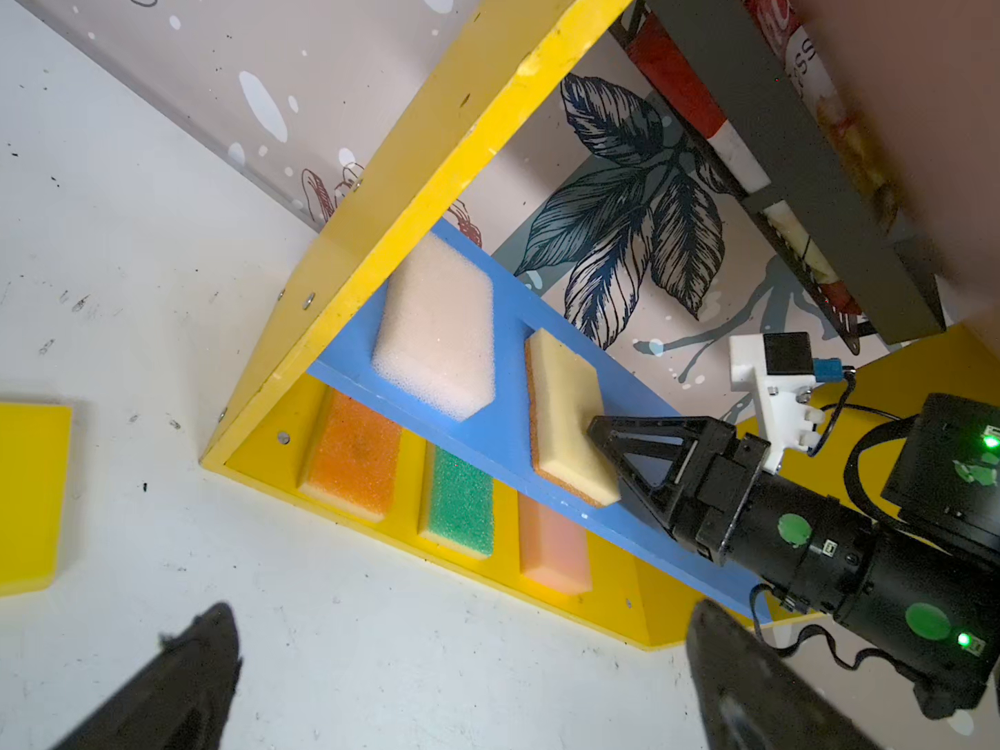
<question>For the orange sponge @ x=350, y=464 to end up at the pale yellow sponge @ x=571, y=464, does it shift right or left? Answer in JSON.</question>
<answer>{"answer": "right"}</answer>
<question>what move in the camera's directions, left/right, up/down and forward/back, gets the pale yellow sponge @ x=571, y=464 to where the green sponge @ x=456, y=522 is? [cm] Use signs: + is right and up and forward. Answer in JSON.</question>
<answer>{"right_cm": -7.7, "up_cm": -6.5, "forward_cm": 8.6}</answer>
